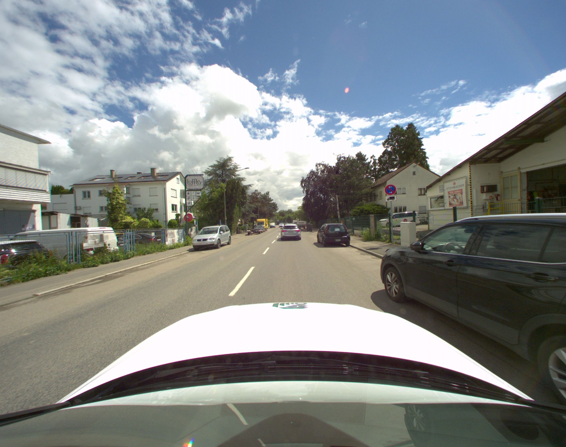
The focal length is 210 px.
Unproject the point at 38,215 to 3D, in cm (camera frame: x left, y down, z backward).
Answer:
(2054, -54, -1750)

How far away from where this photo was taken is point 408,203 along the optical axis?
1270 inches

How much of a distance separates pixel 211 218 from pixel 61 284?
88.2 feet

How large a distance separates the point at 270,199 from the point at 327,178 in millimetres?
40087

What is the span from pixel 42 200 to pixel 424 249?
25.3m

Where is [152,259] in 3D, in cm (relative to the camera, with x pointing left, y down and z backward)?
(692, 191, -1090)

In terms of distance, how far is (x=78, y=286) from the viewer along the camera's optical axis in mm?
6219

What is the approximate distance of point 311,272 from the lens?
21.1ft

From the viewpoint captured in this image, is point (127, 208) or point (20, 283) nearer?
point (20, 283)

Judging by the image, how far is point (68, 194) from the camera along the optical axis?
1439 inches

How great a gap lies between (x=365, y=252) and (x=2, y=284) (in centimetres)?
1311

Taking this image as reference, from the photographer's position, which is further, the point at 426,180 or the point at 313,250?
the point at 426,180

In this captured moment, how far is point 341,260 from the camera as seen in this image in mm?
8253

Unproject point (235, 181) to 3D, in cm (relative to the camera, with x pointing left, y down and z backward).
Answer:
(787, -623, -3248)

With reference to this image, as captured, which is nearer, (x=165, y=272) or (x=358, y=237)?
(x=165, y=272)

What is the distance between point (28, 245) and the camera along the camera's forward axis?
7134 mm

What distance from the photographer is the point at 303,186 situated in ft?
142

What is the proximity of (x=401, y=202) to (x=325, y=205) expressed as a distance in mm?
12350

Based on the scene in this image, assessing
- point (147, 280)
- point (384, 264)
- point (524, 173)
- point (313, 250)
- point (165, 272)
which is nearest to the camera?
point (384, 264)

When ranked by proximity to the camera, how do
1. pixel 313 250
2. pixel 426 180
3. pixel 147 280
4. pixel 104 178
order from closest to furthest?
1. pixel 147 280
2. pixel 313 250
3. pixel 426 180
4. pixel 104 178

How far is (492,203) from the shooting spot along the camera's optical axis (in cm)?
1462

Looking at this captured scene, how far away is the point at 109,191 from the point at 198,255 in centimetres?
3502

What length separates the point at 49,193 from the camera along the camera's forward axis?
17193mm
